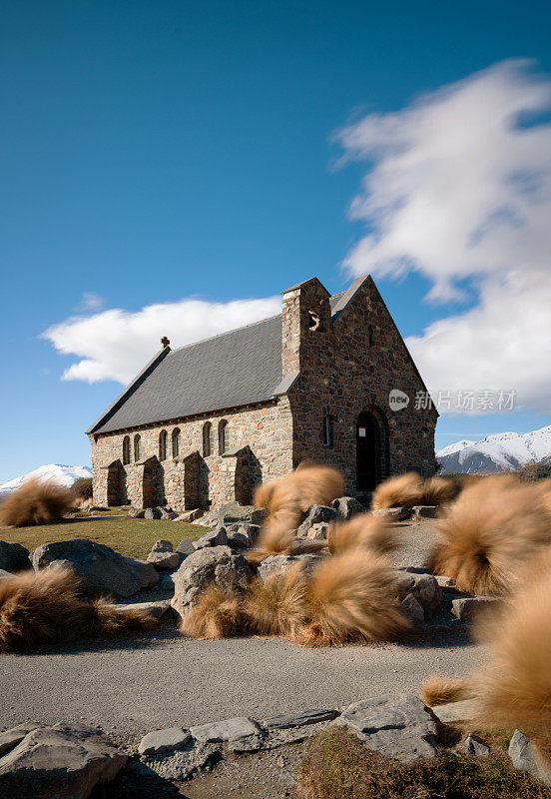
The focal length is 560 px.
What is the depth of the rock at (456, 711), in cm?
435.2
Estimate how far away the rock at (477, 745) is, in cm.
376.0
